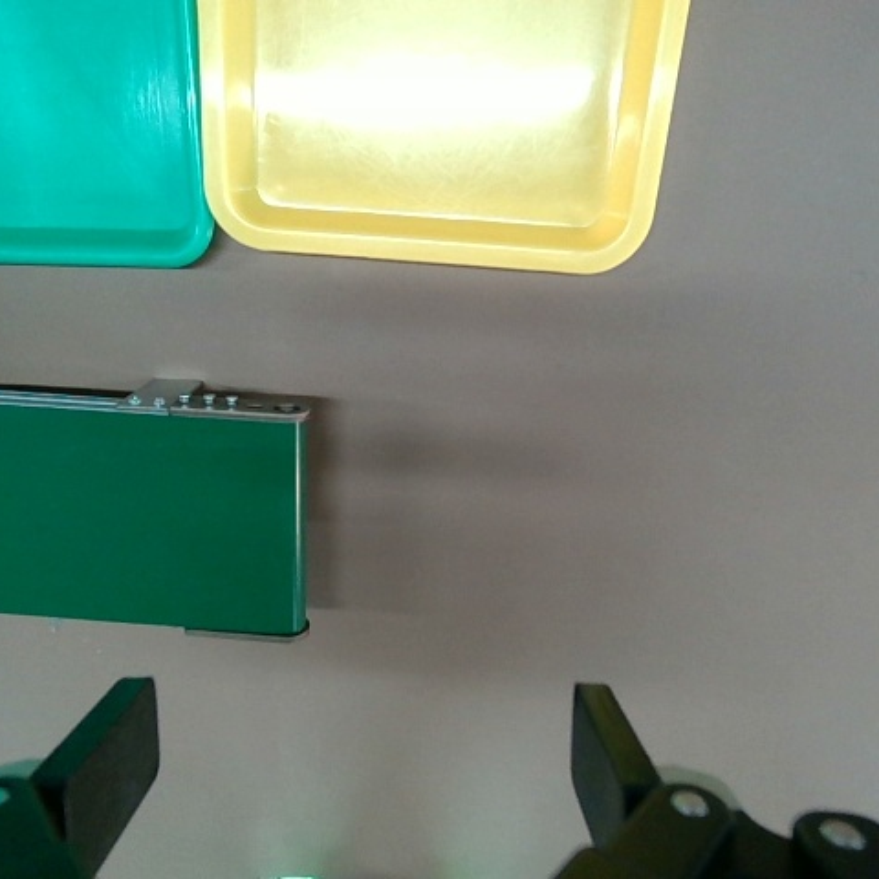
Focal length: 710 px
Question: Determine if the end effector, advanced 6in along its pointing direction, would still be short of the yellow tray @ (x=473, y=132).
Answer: Yes.

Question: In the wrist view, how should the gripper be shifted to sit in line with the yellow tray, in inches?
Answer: 1.8in to the right, then 8.4in up.

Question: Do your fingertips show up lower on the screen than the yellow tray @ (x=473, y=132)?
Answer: Yes.

